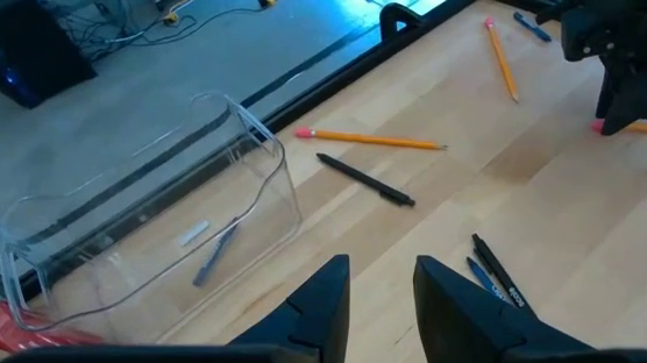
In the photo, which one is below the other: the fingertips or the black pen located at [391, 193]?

the fingertips

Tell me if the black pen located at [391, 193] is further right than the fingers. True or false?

true

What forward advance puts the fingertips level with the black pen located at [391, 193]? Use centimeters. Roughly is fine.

31 cm

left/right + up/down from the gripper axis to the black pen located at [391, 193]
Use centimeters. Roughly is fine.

right: 4 cm; down: 7 cm

